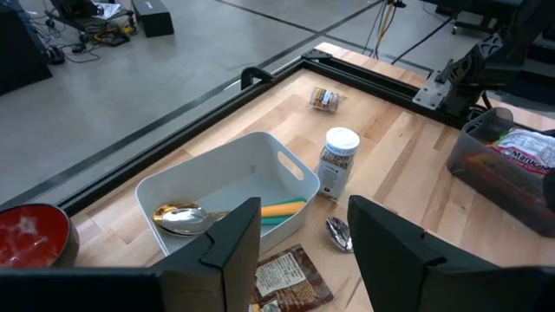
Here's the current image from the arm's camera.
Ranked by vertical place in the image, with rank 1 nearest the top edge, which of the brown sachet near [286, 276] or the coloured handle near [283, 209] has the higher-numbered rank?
The brown sachet.
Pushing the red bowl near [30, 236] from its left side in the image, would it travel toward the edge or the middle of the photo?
The middle.
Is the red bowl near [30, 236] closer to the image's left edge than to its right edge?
Yes.
